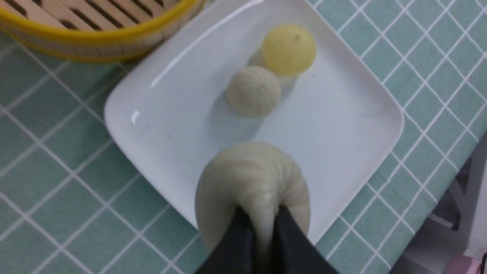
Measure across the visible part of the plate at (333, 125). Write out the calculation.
Real size ≈ 23.0 cm
Opposite edges: (176, 34), (339, 214)
Size in pixels = √((339 - 176)² + (214 - 34)²) = 243 px
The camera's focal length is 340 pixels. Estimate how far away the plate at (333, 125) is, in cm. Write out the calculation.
Distance = focal length × real size / size in pixels = 340 × 23.0 / 243 = 32.2 cm
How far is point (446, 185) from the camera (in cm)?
39.1
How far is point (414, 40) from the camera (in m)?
0.41
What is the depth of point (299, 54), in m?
0.31
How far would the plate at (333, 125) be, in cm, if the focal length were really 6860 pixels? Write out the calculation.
Distance = focal length × real size / size in pixels = 6860 × 23.0 / 243 = 649.3 cm
